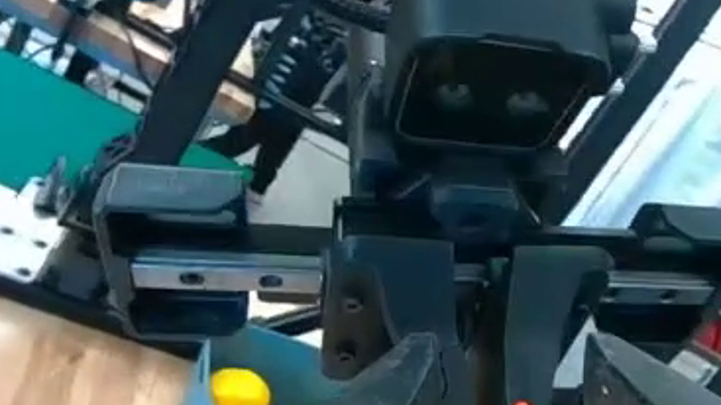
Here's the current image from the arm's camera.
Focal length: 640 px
### how far away is the spot at x=315, y=105 from the camera in this shot
(in mm)
1788 mm

### The spot at x=103, y=107 or the spot at x=490, y=240, which one's closer?
The spot at x=490, y=240

### Between the spot at x=382, y=162 and the spot at x=576, y=10, which is nearer the lens?
The spot at x=576, y=10

### How far does the camera sit from the spot at x=83, y=270 (mm)?
632 mm

### Let me check the distance from the spot at x=419, y=254 to the spot at x=490, y=240. (in mm)
28 mm

### Any idea how far the spot at x=103, y=107 is from the spot at x=576, y=10 (mm)?
1485 mm

### What's the depth to the spot at x=419, y=254 (mm)?
159 mm

